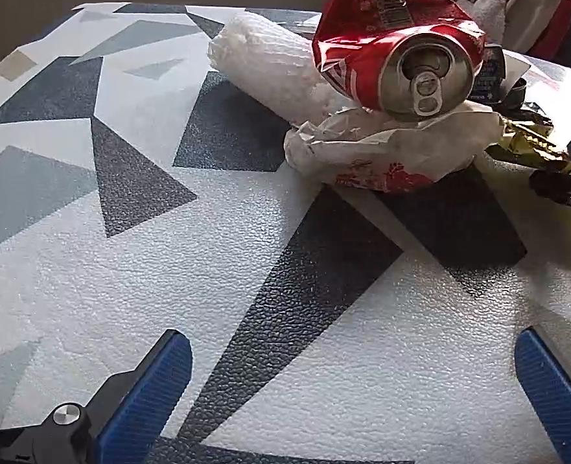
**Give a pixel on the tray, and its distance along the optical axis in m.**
I don't see the tray anywhere in the frame.

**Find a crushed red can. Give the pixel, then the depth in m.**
(405, 50), 0.17 m

